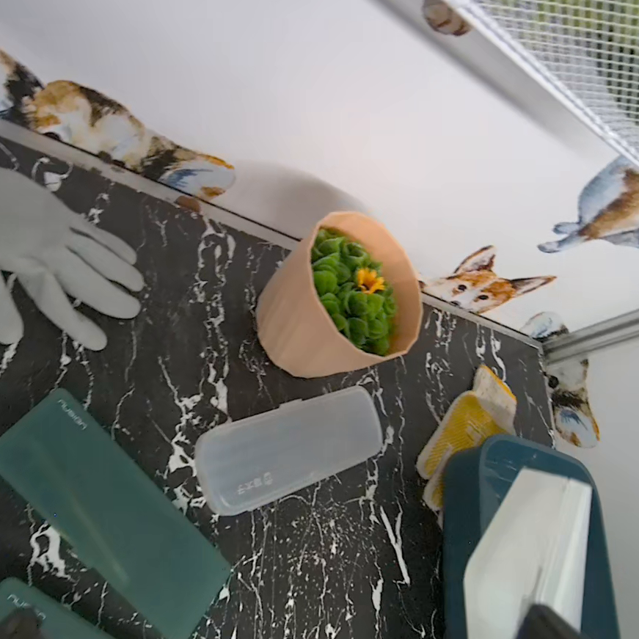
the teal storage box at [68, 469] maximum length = 7.6 in.
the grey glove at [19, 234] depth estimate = 15.1 in.
